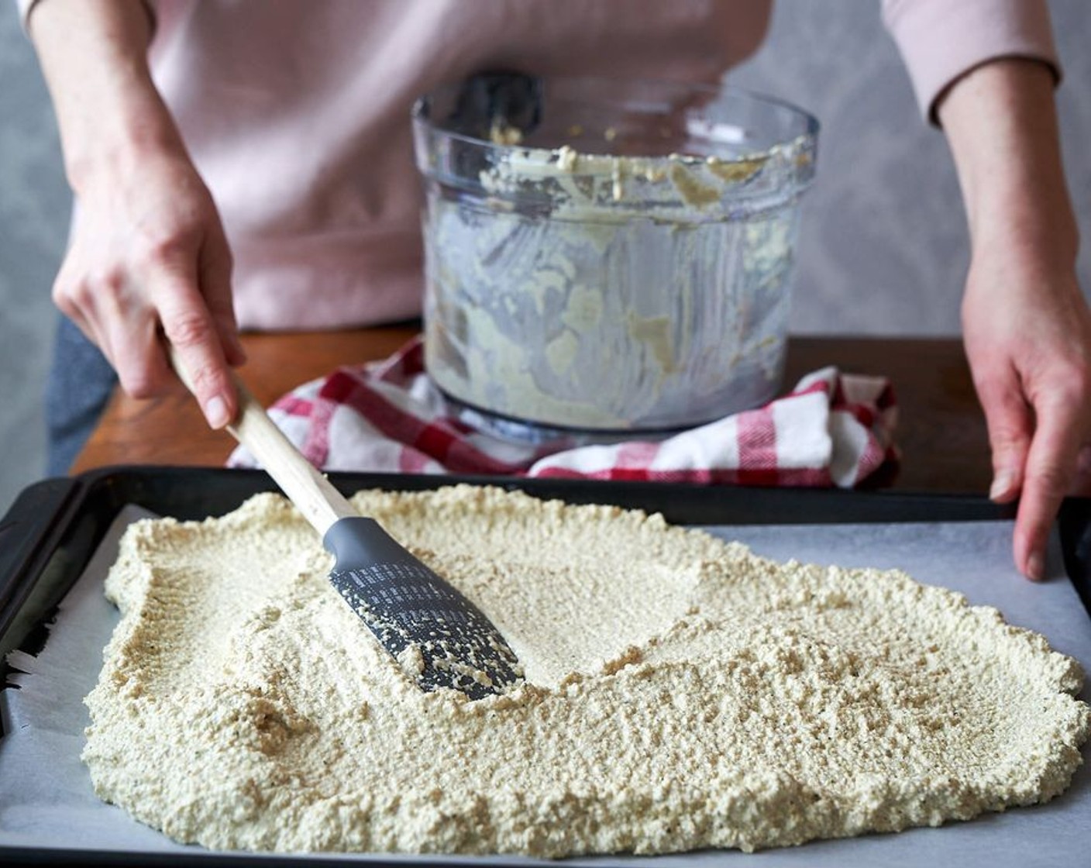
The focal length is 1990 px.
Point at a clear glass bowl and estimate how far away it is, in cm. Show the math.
Position in the image: (607, 253)
Edge pixels: (427, 278), (796, 219)
Size in pixels = √((796 − 427)² + (278 − 219)²) = 374 px
True size ≈ 19.2 cm
Distance from the camera = focal length × true size / size in pixels = 1990 × 19.2 / 374 = 102.2 cm
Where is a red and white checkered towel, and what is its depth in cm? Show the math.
Position in the image: (708, 452)
Edge pixels: (234, 452), (893, 446)
Size in pixels = √((893 − 234)² + (452 − 446)²) = 659 px
True size ≈ 34.1 cm
Distance from the camera = focal length × true size / size in pixels = 1990 × 34.1 / 659 = 103.0 cm
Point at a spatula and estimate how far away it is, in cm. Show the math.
Position in the image: (380, 569)
Edge pixels: (173, 353), (494, 690)
Size in pixels = √((494 − 173)² + (690 − 353)²) = 465 px
True size ≈ 20.1 cm
Distance from the camera = focal length × true size / size in pixels = 1990 × 20.1 / 465 = 86.0 cm
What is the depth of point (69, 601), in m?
0.890
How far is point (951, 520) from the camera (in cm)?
98.3
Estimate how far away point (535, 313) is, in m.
1.014
